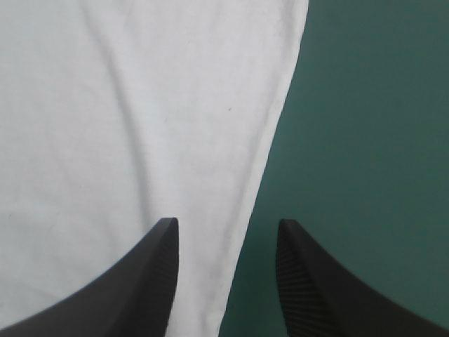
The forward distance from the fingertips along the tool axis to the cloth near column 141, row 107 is 7.1 inches.
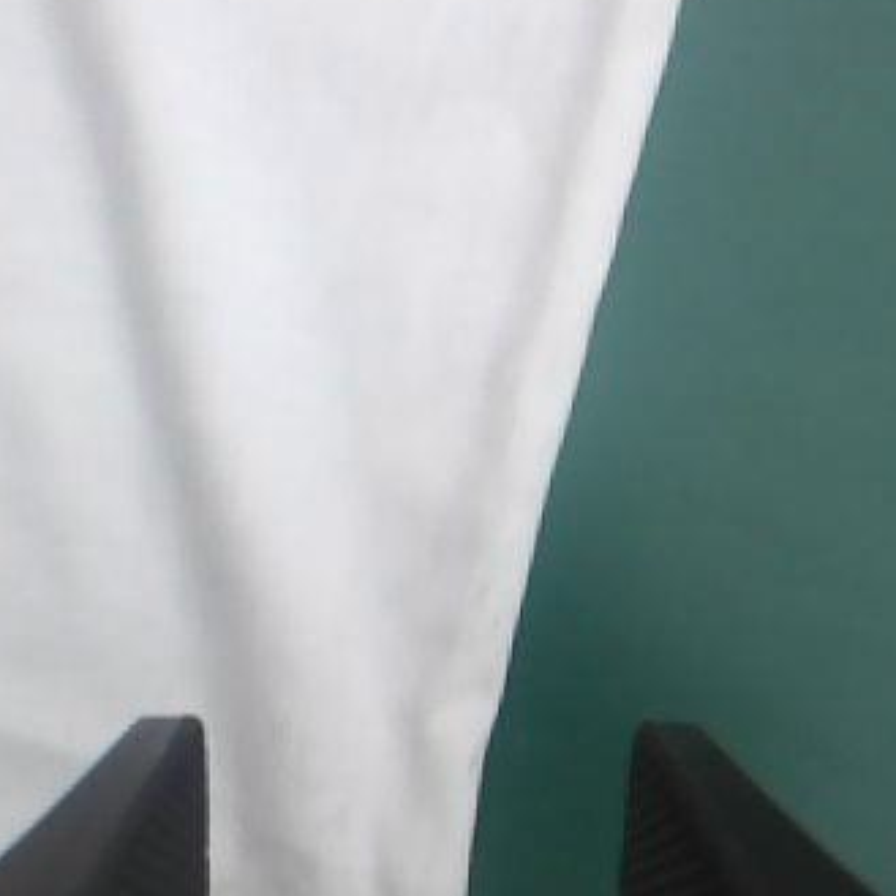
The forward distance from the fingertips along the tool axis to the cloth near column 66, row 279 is 5.2 inches.
